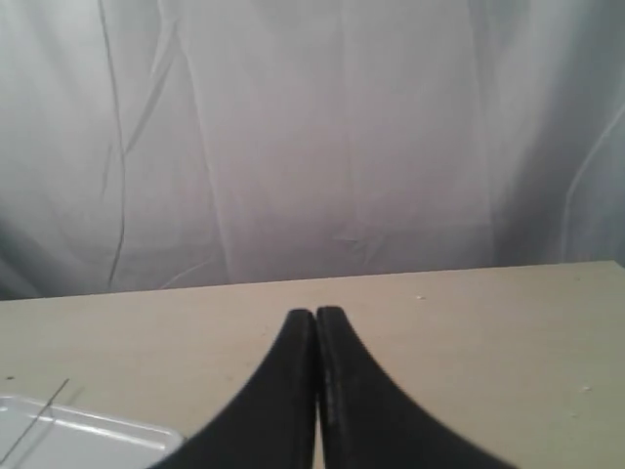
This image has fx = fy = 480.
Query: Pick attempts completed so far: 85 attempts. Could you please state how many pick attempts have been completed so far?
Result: A total of 85 attempts have been completed so far.
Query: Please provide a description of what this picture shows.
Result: The picture shows a mostly bare, light brown tabletop in front of a pale hanging sheet, with a shallow tray and a thin, dark, stick-like object at the lower left and a black gripper at the bottom.
Query: Estimate depth: the surface at (x=41, y=351). Reply in plain English.
Result: 62.6 cm from the camera.
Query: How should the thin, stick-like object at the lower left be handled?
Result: It should be grasped gently near its middle and lifted slowly so that it does not bend or slip.
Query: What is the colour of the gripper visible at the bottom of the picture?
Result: Black
